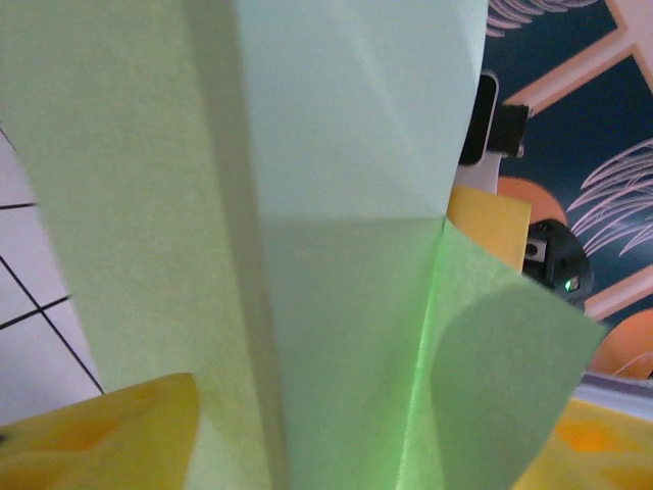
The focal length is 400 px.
* **3D distance between the spot at (x=146, y=398) and the spot at (x=623, y=75) (inches):** 25.2
* **depth offset the spot at (x=623, y=75) relative to the spot at (x=218, y=397) (inches):** 16.2
* **distance camera to the spot at (x=513, y=245) (inches):** 4.6
* **straight-line distance the spot at (x=218, y=397) to the spot at (x=478, y=103) (inches):** 6.5
* **closer to camera (the spot at (x=38, y=383) vs the spot at (x=544, y=38)):** spot at (x=38, y=383)
* **closer to camera (the spot at (x=478, y=103) vs the spot at (x=146, y=398)):** spot at (x=146, y=398)
